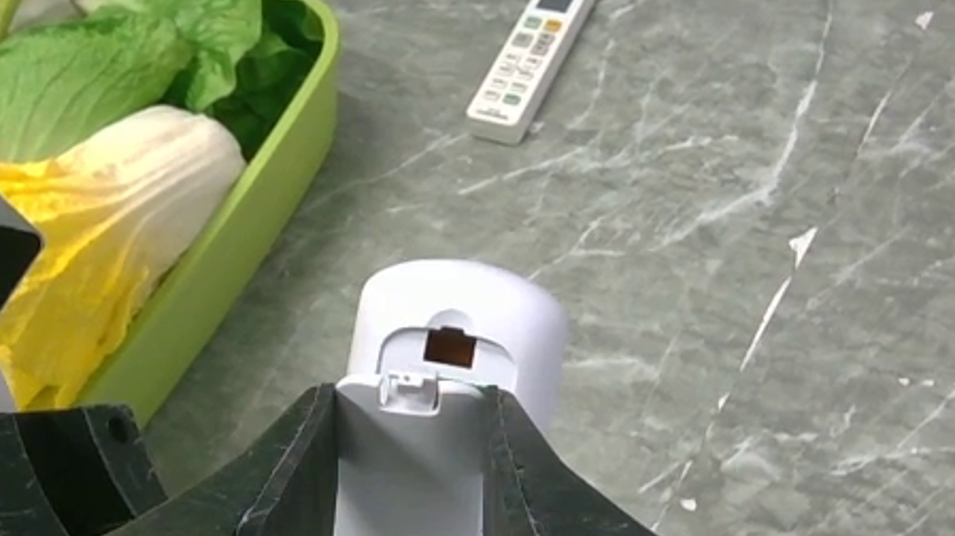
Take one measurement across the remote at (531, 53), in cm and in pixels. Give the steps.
Physical size ≈ 4.1 cm
Edges: (506, 40), (559, 68)
Apparent size = √((559 − 506)² + (68 − 40)²) = 60 px
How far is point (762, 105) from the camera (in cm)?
50.8
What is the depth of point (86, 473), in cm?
21.0
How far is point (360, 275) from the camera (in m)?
0.495
